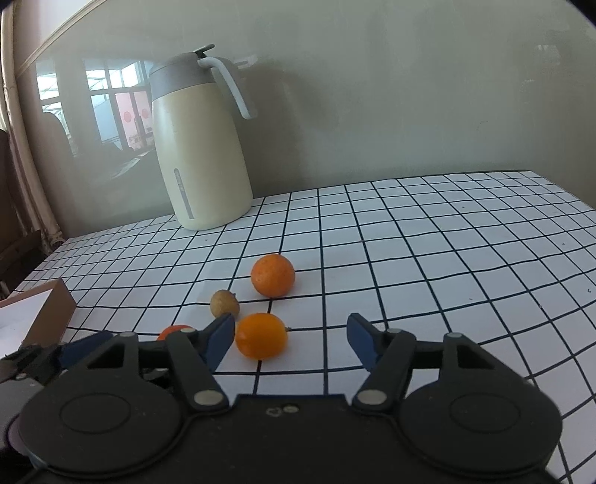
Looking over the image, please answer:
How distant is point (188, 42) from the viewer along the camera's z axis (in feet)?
1.239

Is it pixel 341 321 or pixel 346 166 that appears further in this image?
pixel 346 166

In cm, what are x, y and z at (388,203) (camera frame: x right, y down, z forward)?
(13.8, -7.0, 37.8)

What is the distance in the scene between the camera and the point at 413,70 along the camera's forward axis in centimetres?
38.1

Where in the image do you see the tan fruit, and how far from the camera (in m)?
(224, 303), 0.223 m

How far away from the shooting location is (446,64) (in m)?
0.363

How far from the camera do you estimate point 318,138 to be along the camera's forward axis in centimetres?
46.4

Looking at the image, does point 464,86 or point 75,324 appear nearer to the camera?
point 75,324

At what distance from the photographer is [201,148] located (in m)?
0.356

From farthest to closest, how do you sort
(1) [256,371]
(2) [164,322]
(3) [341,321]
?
(2) [164,322] > (3) [341,321] > (1) [256,371]

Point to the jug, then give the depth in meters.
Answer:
[201,149], 0.356 meters

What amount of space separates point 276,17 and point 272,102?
16.8 cm

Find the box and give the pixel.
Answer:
(48, 305)

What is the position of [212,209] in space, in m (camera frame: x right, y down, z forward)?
(-0.117, -0.064, 0.395)

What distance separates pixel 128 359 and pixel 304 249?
0.842 ft

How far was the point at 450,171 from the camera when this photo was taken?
1.530 ft

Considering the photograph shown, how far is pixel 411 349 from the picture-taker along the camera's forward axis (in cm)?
7.9

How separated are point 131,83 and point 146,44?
89 millimetres

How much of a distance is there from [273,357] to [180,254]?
0.765ft

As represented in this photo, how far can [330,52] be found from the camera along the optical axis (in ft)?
1.256
